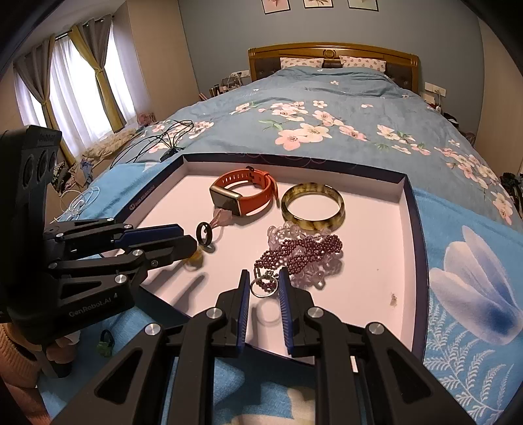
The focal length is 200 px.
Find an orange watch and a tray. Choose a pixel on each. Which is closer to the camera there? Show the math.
Orange watch: at (233, 201), depth: about 18.7 cm
Tray: at (384, 260), depth: about 14.2 cm
Depths: 14.2 < 18.7
Closer: tray
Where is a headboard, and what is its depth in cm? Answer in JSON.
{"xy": [264, 59], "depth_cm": 162.6}
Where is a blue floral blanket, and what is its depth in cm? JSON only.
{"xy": [345, 114], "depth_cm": 64.6}
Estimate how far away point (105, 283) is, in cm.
7.3
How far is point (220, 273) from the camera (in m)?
0.159
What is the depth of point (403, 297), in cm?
11.7
